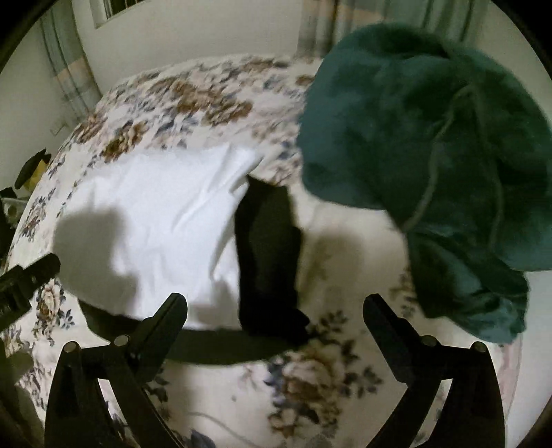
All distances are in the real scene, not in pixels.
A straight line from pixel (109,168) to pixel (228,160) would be 16.2 cm long.
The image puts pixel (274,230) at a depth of 28.8 cm.
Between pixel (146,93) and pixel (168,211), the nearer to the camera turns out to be pixel (168,211).
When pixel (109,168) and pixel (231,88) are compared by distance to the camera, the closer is pixel (109,168).
